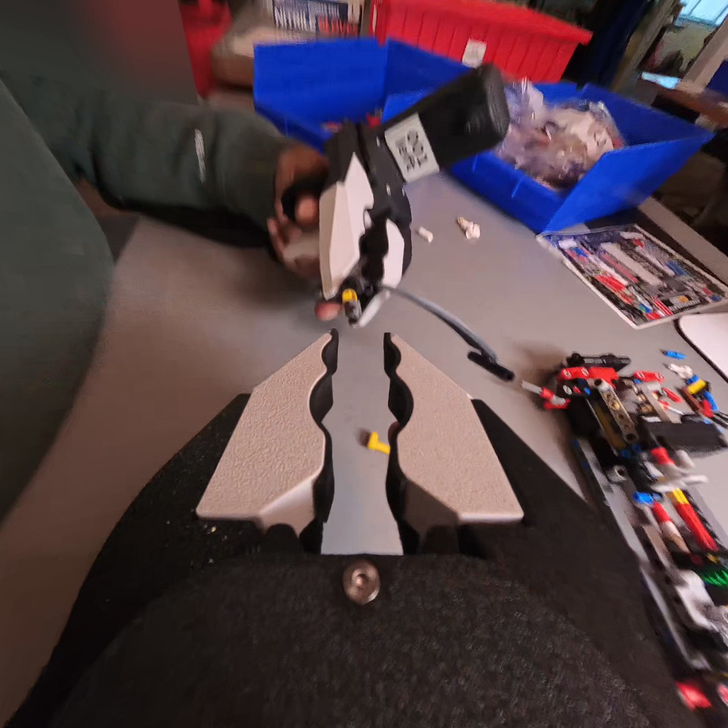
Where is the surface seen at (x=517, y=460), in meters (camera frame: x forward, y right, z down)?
(0.074, 0.037, 0.023)

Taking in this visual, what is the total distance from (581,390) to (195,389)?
0.276m

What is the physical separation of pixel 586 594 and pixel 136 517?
0.084 m

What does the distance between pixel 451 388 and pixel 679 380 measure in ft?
1.046

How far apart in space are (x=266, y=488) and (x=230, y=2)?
440.9cm

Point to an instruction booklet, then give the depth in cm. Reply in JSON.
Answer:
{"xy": [634, 270], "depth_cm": 38.6}

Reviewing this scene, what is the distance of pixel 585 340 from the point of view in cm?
29.9

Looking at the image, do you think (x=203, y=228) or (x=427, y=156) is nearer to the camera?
(x=427, y=156)

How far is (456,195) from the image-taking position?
1.453 feet

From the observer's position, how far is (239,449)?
0.077 m

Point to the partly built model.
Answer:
[634,413]

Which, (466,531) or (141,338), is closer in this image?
(466,531)

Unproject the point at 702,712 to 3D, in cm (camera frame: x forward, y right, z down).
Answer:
(14.2, 15.5, 16.0)

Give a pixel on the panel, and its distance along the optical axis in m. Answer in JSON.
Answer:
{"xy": [454, 327], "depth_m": 0.167}

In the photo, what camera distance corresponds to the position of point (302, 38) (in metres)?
0.734

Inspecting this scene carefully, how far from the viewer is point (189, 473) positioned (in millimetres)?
71

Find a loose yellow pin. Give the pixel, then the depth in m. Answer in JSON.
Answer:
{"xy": [376, 441], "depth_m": 0.203}

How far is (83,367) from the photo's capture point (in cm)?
21.3

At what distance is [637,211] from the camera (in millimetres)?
494

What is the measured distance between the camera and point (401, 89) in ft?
1.796

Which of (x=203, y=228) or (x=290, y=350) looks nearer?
(x=290, y=350)
